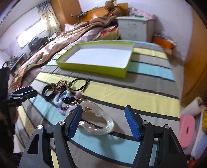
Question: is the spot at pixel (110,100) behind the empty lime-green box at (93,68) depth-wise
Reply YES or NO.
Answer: NO

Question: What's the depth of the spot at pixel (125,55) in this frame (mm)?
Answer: approximately 249 millimetres

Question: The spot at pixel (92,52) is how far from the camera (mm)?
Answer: approximately 304 millimetres

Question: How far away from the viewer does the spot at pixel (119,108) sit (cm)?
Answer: approximately 15.0 centimetres

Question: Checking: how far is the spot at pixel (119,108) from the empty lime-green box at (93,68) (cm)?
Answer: approximately 12.3 centimetres

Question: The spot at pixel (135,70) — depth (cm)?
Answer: approximately 20.2 centimetres

